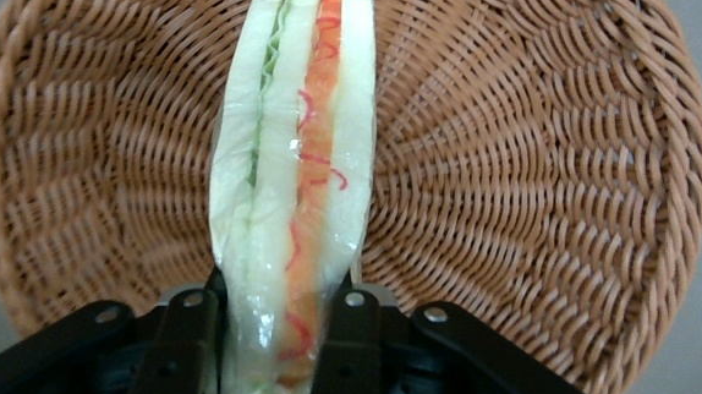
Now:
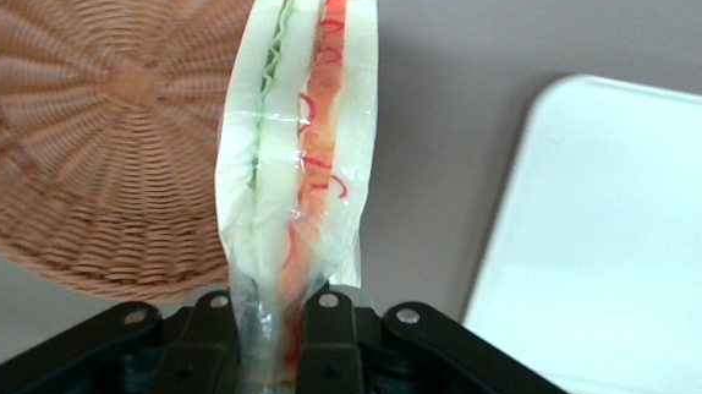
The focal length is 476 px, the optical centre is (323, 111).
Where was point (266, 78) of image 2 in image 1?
moved
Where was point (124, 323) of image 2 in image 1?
on the gripper
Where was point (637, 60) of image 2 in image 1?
out of view
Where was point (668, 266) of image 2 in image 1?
out of view
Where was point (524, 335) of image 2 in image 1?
out of view
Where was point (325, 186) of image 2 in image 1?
moved
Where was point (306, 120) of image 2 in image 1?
moved
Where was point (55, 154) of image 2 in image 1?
[160, 228]
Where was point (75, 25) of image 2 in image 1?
hidden
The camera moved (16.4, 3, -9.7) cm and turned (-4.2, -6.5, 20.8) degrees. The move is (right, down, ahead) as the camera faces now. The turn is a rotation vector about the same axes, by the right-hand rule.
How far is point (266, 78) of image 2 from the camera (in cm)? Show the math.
Same point in image 1: it moved, so can't triangulate
Depth ≈ 15.0 cm
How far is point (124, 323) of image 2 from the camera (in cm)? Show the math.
Same point in image 1: it moves with the camera, so can't triangulate
Depth ≈ 10.5 cm
